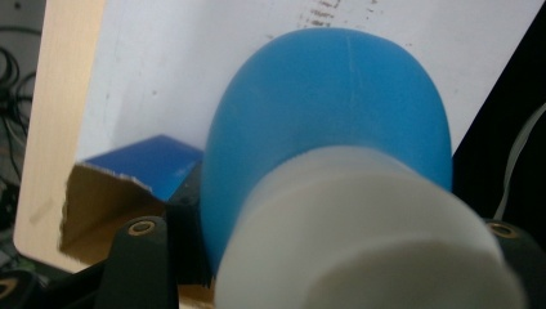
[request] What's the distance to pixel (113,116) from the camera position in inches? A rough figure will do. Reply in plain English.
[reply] Close to 16 inches.
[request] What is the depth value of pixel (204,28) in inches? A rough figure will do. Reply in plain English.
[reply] Depth: 14 inches.
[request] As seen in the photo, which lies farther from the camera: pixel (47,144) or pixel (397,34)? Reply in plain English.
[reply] Pixel (47,144) is the farther one.
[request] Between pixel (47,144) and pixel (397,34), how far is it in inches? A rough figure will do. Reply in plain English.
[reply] My estimate is 21 inches.
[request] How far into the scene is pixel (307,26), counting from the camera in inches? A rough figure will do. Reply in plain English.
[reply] I'd estimate 14 inches.
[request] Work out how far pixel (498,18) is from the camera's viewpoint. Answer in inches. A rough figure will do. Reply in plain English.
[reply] Approximately 13 inches.
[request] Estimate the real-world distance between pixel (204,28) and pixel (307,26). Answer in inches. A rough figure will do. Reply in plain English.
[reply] Around 5 inches, point to point.
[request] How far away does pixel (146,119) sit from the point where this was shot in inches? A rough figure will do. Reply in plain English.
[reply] Somewhere near 16 inches.
